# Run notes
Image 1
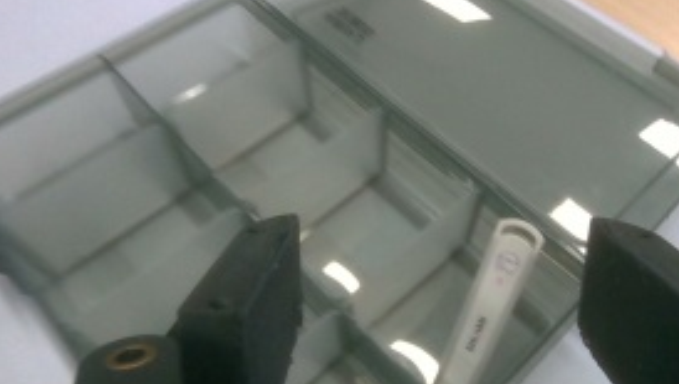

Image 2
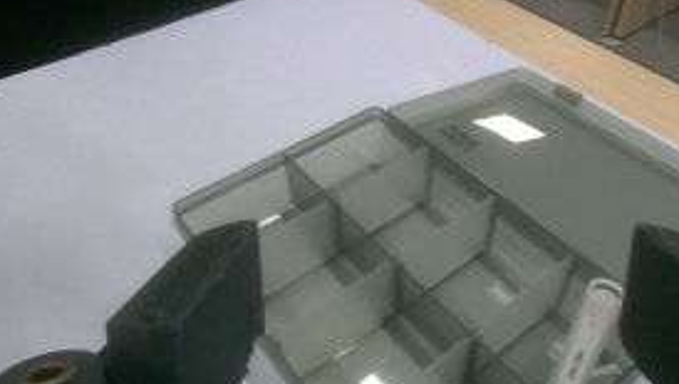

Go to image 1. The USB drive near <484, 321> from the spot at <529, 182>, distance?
About 8.7 cm apart.
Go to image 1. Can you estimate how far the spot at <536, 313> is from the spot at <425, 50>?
Roughly 14.1 cm.
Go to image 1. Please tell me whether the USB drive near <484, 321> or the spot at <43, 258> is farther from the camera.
It's the spot at <43, 258>.
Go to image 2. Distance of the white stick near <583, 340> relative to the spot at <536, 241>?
Estimated: 5.8 cm.
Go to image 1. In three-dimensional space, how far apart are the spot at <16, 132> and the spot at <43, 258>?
Roughly 5.1 cm.
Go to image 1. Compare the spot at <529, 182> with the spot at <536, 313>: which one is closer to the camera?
The nearer one is the spot at <536, 313>.
